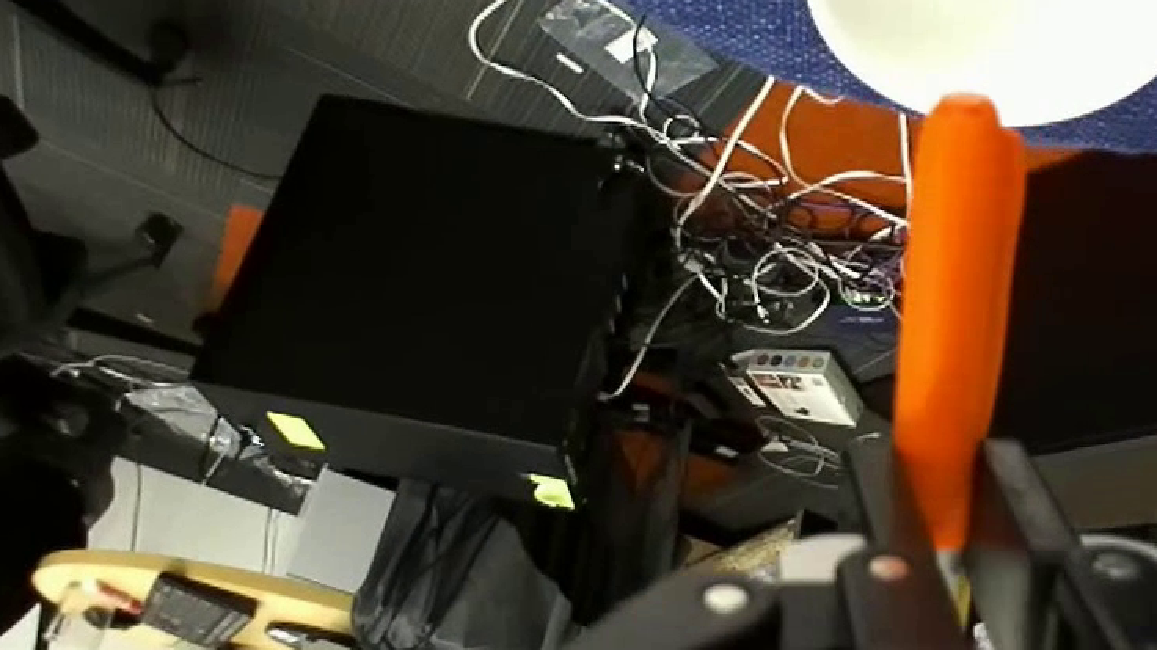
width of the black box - 0.6 meters
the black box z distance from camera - 1.6 meters
